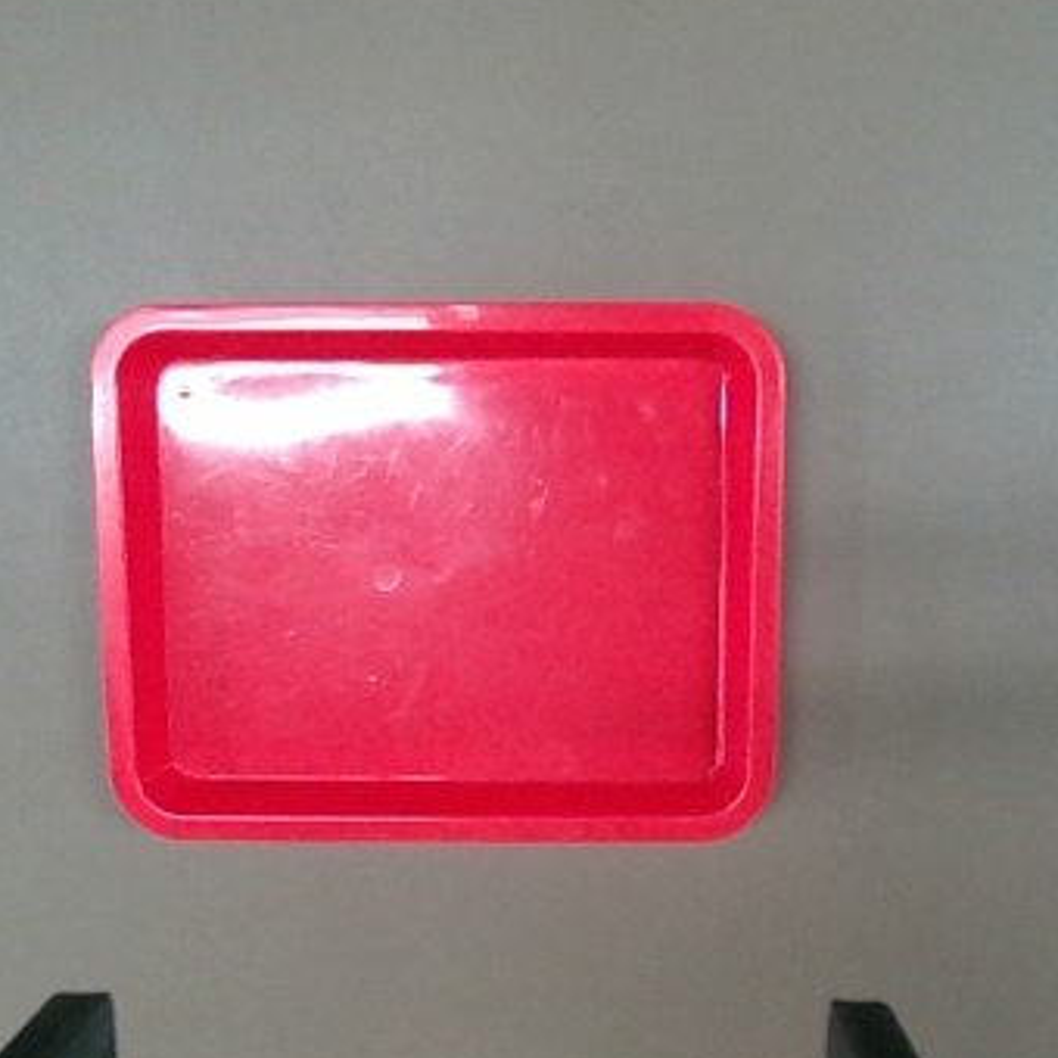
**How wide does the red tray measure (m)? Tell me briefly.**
0.336 m, roughly.

